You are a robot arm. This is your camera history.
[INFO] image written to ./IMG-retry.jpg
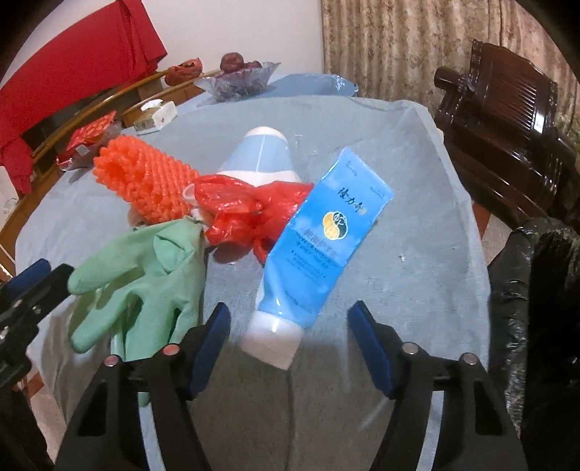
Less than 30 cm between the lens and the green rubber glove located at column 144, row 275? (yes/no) yes
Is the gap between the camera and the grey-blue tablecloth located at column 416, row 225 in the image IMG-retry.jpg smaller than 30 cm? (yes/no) yes
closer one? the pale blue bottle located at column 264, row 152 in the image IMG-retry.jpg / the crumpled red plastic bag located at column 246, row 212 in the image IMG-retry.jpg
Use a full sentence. Of the two, the pale blue bottle located at column 264, row 152 in the image IMG-retry.jpg and the crumpled red plastic bag located at column 246, row 212 in the image IMG-retry.jpg, the one nearest the camera is the crumpled red plastic bag.
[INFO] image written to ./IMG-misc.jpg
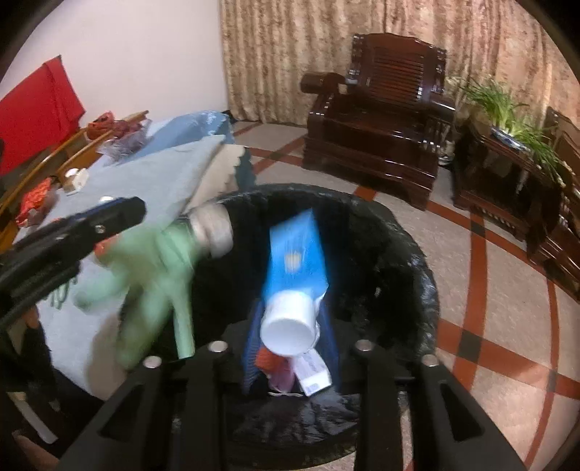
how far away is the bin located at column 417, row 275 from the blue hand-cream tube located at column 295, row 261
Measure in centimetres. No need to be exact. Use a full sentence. Going straight from the blue hand-cream tube located at column 295, row 261 to the bin located at column 417, row 275 covers 14 cm.
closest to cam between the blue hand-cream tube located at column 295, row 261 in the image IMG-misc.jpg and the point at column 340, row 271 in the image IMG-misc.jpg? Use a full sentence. Between the blue hand-cream tube located at column 295, row 261 in the image IMG-misc.jpg and the point at column 340, row 271 in the image IMG-misc.jpg, the one that comes first in depth is the blue hand-cream tube located at column 295, row 261 in the image IMG-misc.jpg.
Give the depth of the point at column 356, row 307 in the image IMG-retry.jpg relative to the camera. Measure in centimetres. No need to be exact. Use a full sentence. The camera sees the point at column 356, row 307 in the image IMG-retry.jpg at a depth of 11 cm.
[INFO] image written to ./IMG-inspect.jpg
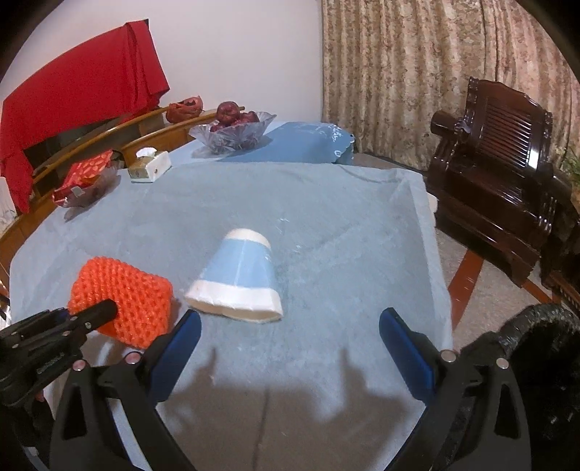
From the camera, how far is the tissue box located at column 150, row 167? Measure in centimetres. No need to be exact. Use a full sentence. In camera coordinates, the tissue box located at column 150, row 167 has a depth of 47 cm.
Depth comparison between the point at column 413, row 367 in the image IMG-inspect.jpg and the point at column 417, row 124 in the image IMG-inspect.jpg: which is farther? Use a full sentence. Seen from the camera, of the point at column 413, row 367 in the image IMG-inspect.jpg and the point at column 417, row 124 in the image IMG-inspect.jpg the further one is the point at column 417, row 124 in the image IMG-inspect.jpg.
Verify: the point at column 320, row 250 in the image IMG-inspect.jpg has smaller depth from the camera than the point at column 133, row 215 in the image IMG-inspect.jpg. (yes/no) yes
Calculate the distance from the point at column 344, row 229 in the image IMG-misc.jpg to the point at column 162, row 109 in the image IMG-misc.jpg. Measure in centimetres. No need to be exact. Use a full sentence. In the real scene, the point at column 344, row 229 in the image IMG-misc.jpg and the point at column 162, row 109 in the image IMG-misc.jpg are separated by 224 cm, point to point.
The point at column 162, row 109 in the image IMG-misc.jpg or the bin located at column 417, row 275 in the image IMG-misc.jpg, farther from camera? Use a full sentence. From the camera's viewpoint, the farther of the point at column 162, row 109 in the image IMG-misc.jpg and the bin located at column 417, row 275 in the image IMG-misc.jpg is the point at column 162, row 109 in the image IMG-misc.jpg.
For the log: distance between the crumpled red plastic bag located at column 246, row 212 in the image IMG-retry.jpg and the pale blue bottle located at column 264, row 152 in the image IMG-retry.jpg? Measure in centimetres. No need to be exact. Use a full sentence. The segment joining the crumpled red plastic bag located at column 246, row 212 in the image IMG-retry.jpg and the pale blue bottle located at column 264, row 152 in the image IMG-retry.jpg has a length of 7 cm.
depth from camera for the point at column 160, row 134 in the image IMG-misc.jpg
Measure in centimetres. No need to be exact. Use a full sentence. Seen from the camera, the point at column 160, row 134 in the image IMG-misc.jpg lies at a depth of 75 cm.
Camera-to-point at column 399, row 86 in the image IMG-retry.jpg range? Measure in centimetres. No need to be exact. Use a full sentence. The point at column 399, row 86 in the image IMG-retry.jpg appears at a camera distance of 143 cm.
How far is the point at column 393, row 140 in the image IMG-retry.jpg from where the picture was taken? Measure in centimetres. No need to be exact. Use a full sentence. The point at column 393, row 140 in the image IMG-retry.jpg is at a depth of 24 cm.
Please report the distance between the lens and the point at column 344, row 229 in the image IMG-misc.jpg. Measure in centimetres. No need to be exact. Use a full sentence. The range from the camera to the point at column 344, row 229 in the image IMG-misc.jpg is 29 cm.
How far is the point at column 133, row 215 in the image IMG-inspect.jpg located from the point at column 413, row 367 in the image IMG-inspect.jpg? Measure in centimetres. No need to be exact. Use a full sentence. The Euclidean distance from the point at column 133, row 215 in the image IMG-inspect.jpg to the point at column 413, row 367 in the image IMG-inspect.jpg measures 48 cm.
